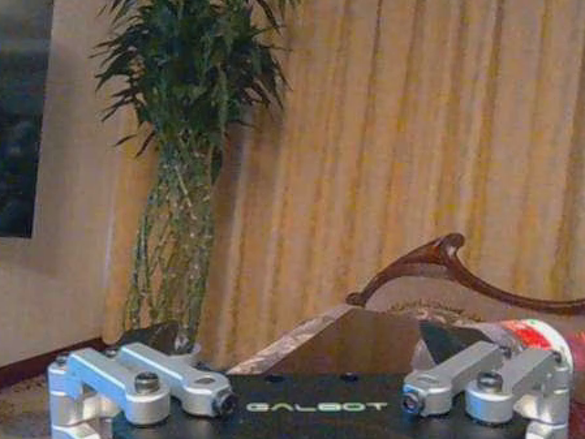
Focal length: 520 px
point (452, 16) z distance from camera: 2.26 m
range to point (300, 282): 2.48 m
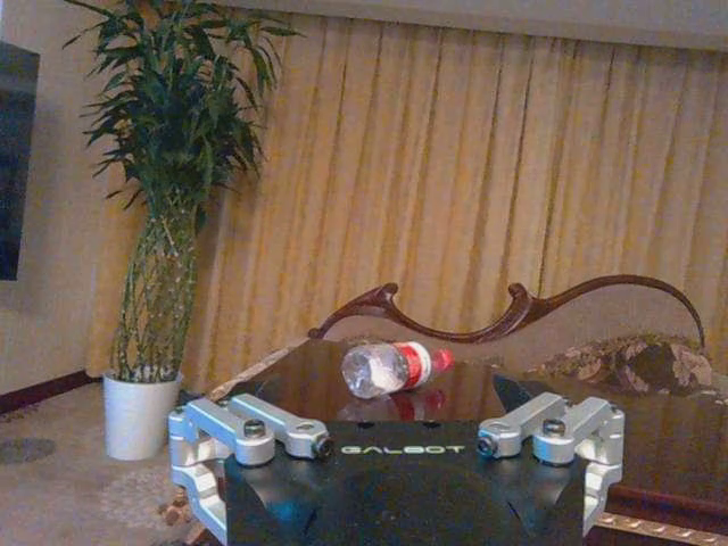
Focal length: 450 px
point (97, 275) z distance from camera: 2.66 m
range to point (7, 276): 1.81 m
